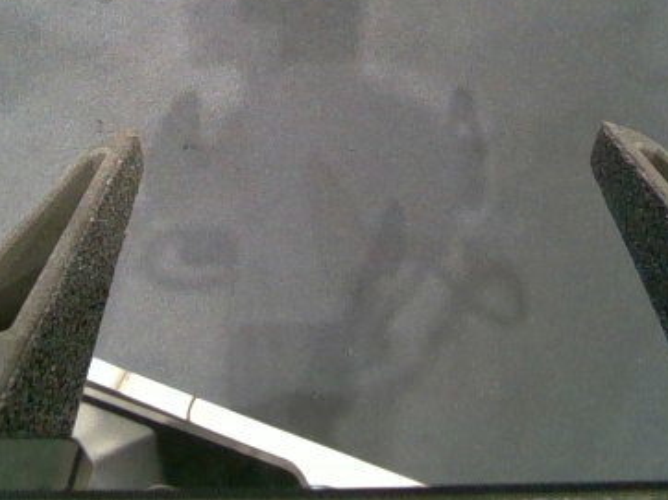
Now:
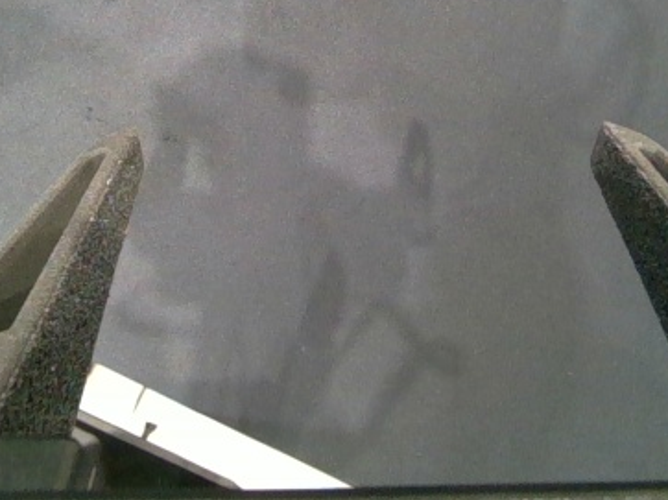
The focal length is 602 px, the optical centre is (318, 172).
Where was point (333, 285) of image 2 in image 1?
[377, 285]
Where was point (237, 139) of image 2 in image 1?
[261, 140]
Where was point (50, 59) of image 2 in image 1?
[51, 72]
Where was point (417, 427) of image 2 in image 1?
[476, 420]
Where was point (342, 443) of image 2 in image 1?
[397, 439]
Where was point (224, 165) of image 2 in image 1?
[250, 169]
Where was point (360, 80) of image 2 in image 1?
[395, 64]
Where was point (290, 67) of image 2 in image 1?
[314, 56]
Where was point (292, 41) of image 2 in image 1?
[314, 27]
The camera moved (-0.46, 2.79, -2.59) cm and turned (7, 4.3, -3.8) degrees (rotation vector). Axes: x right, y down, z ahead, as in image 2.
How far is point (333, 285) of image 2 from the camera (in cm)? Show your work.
Match in image 1: (377, 285)
Lens distortion: small
With the camera's turn undone = (377, 285) rotated by (-7, -4.3, 3.8) degrees = (322, 365)
Shift in y = 365 - 285 = 80 px
Pixels from centre = 365 - 172 = 193 px
Depth = (focal length * move down - pixels from centre * move ahead) / shift = (602 * 2.79 - 193 * (-2.59)) / 80 = (1679.58 - (-499.87)) / 80 = 2179.45 / 80 = 27.2 cm
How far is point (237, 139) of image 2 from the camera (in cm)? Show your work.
Match in image 1: (261, 140)
Lens distortion: small
With the camera's turn undone = (261, 140) rotated by (-7, -4.3, 3.8) degrees = (215, 208)
Shift in y = 208 - 139 = 69 px
Pixels from centre = 208 - 172 = 36 px
Depth = (focal length * move down - pixels from centre * move ahead) / shift = (602 * 2.79 - 36 * (-2.59)) / 69 = (1679.58 - (-93.24)) / 69 = 1772.82 / 69 = 25.7 cm
